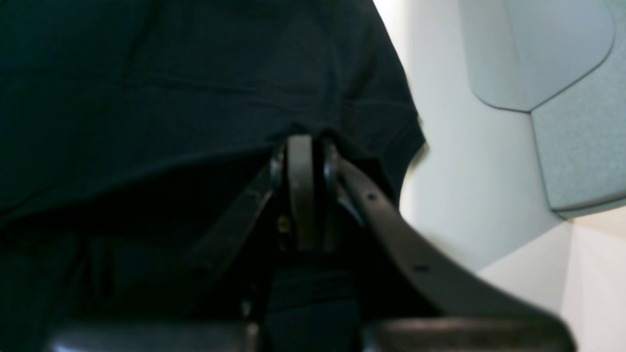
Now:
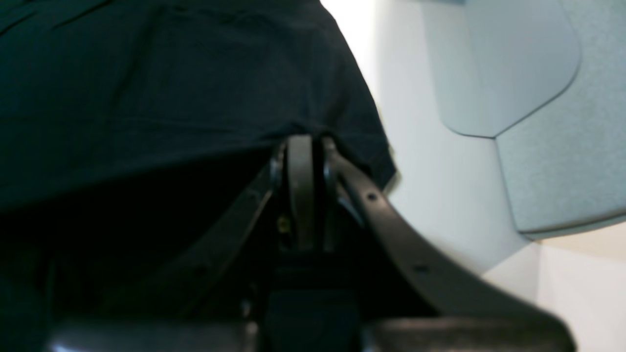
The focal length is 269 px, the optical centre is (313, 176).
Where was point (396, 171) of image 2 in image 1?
[424, 142]
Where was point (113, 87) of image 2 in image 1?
[129, 42]
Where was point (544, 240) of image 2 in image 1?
[576, 219]
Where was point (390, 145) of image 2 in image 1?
[418, 115]
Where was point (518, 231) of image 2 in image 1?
[551, 209]
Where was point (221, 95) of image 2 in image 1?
[242, 55]
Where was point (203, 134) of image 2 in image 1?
[224, 94]
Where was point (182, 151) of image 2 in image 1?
[202, 111]
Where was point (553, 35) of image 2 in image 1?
out of view
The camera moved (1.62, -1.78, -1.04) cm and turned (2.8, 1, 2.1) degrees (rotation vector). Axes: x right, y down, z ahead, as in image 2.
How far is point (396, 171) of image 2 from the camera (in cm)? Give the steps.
Same point in image 1: (424, 142)
Lens distortion: small
Without the rotation = (424, 142) rotated by (-2.8, -1, -2.1) degrees = (417, 152)
Shift in x = 417 - 396 = 21 px
Pixels from centre = 417 - 313 = 104 px
Depth = (focal length * move right - pixels from centre * move ahead) / shift = (269 * 1.62 - 104 * (-1.04)) / 21 = (435.78 - (-108.16)) / 21 = 543.94 / 21 = 25.9 cm
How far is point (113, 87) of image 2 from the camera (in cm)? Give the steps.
Same point in image 1: (129, 42)
Lens distortion: small
Without the rotation = (129, 42) rotated by (-2.8, -1, -2.1) degrees = (122, 63)
Shift in y = 63 - 87 = -24 px
Pixels from centre = 63 - 176 = -113 px
Depth = (focal length * move down - pixels from centre * move ahead) / shift = (269 * (-1.78) - (-113) * (-1.04)) / (-24) = (-478.82 - 117.52) / (-24) = -596.34 / (-24) = 24.8 cm
